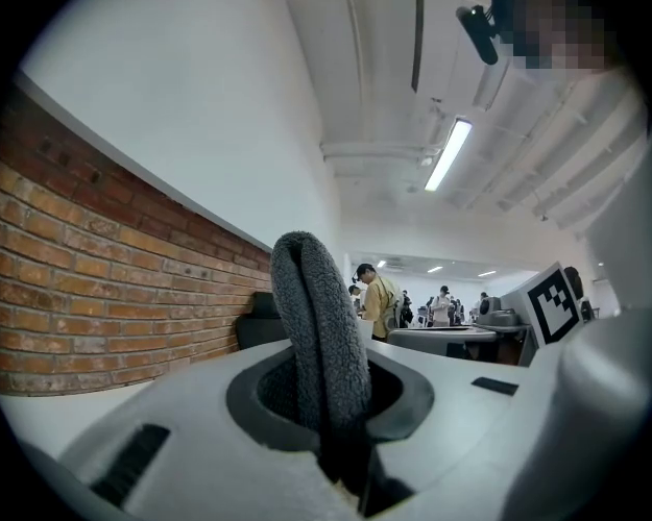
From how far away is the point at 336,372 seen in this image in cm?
6.5

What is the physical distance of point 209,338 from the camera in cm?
62.7

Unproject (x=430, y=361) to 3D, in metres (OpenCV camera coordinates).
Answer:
(0.051, 0.049, 0.061)

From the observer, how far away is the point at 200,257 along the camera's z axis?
0.585 metres

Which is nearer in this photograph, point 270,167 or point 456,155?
point 270,167

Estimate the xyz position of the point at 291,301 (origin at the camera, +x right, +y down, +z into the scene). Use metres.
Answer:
(-0.017, 0.021, 0.078)

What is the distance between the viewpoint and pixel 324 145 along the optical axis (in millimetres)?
1569

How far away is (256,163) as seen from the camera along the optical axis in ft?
2.197

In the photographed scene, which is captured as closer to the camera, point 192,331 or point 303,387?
point 303,387

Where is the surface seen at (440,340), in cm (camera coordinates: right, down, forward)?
(9.6, 6.7, 10.7)

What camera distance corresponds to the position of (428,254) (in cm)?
293.8

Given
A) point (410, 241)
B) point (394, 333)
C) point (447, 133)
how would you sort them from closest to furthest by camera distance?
point (394, 333), point (447, 133), point (410, 241)

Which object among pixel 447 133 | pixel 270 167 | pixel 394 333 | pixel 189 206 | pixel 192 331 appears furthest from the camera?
pixel 447 133

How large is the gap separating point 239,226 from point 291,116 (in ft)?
3.088

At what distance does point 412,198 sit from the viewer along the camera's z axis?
289.2 cm

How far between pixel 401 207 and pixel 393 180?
1005mm

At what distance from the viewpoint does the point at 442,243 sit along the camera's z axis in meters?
2.908

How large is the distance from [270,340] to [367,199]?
122.58 inches

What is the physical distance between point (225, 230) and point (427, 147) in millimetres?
2003

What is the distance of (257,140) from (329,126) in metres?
1.518

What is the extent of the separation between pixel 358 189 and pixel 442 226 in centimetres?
202.0

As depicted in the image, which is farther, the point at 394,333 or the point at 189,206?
the point at 189,206

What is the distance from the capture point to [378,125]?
1.528 metres
